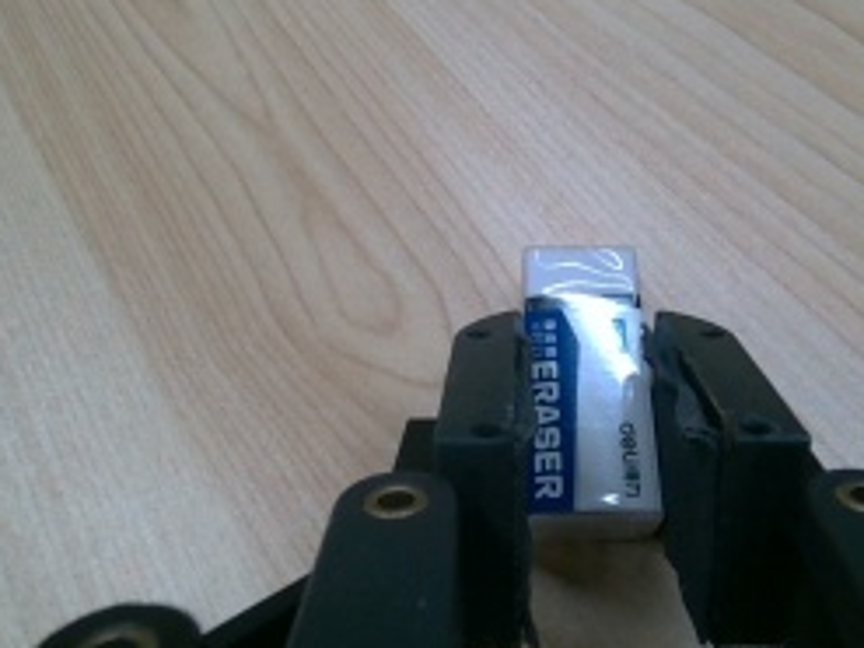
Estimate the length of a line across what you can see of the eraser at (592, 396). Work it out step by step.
Physical size ≈ 3.5 cm
Edge pixels: (589, 249), (595, 536)
Size in pixels = sqrt((595 - 589)^2 + (536 - 249)^2) = 287 px
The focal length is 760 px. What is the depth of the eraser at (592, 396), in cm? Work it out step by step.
Distance from the camera = focal length * physical size / size in pixels = 760 * 3.5 / 287 = 9.3 cm
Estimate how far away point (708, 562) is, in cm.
7.1
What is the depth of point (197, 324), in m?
0.124
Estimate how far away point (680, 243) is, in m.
0.134
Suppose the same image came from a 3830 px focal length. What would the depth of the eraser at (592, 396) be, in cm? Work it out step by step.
Distance from the camera = focal length * physical size / size in pixels = 3830 * 3.5 / 287 = 46.7 cm
